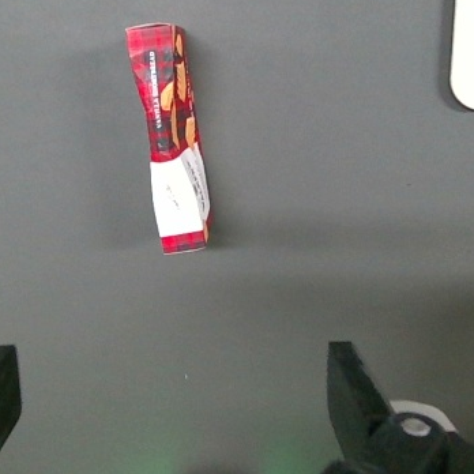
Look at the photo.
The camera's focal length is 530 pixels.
does the gripper's pointing line pass within 15 millimeters of the box at (173, 138)
[A] No [B] Yes

[A] No

What is the projected distance from the fingertips to the box at (173, 138) along the approach direction?
[A] 1167 millimeters [B] 2176 millimeters [C] 336 millimeters [D] 626 millimeters

[C] 336 millimeters

